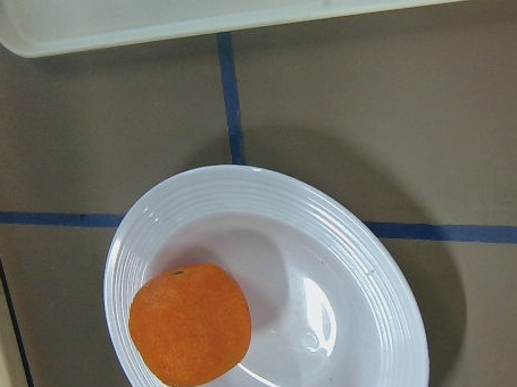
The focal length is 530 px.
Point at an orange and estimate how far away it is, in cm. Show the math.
Location: (190, 322)
Opposite edges: (139, 350), (245, 297)
Apparent size = sqrt((245 - 139)^2 + (350 - 297)^2) = 119 px
Actual size ≈ 6.8 cm
Depth = focal length * actual size / apparent size = 530 * 6.8 / 119 = 30.3 cm
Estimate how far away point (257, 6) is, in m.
0.30
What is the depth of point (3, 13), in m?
0.35
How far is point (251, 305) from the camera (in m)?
0.35
